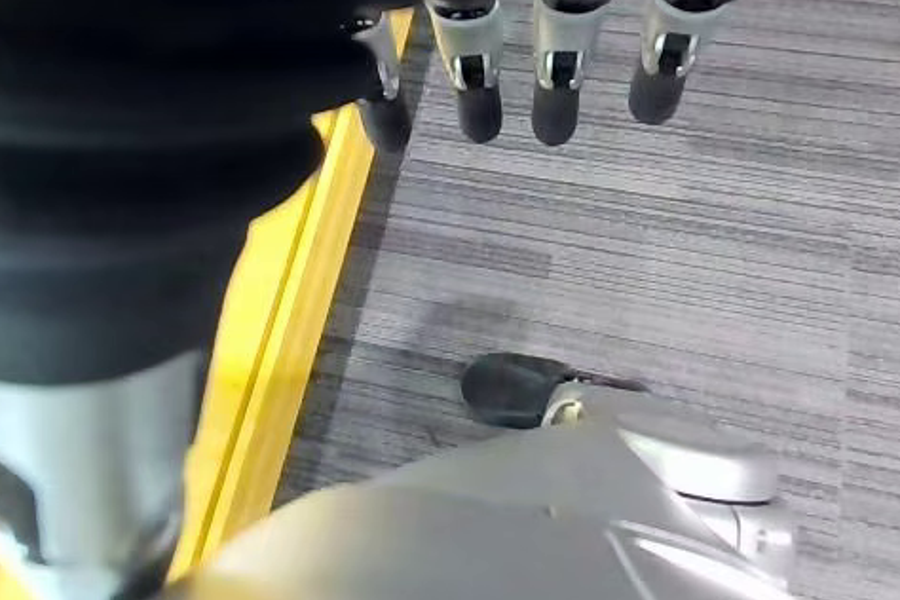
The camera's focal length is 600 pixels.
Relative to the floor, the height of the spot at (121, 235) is 54.7 centimetres.
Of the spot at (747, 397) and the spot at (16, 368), the spot at (16, 368) is higher.
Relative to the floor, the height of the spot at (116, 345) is 53.6 centimetres.
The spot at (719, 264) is 0.0 centimetres above the floor.
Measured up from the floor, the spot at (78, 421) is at 53.1 centimetres.
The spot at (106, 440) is 52.6 centimetres above the floor.
